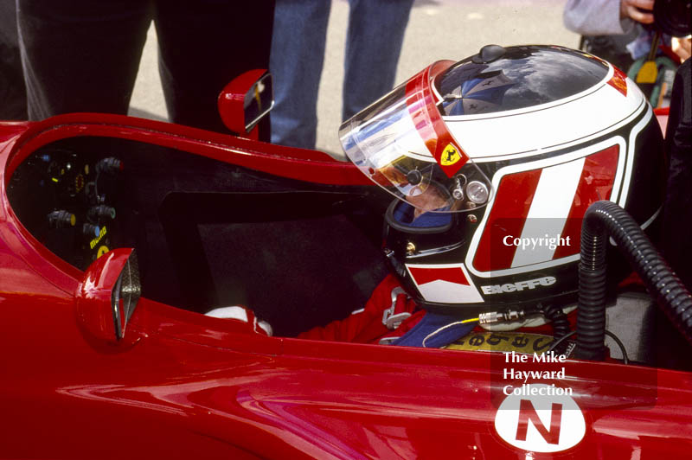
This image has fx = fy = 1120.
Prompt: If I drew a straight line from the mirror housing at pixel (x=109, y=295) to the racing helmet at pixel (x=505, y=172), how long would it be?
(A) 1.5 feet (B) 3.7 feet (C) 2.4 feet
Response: (A) 1.5 feet

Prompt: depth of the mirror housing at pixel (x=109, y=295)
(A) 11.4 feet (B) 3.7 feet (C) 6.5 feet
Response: (B) 3.7 feet

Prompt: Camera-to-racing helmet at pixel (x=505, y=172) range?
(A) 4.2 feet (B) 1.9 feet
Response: (A) 4.2 feet

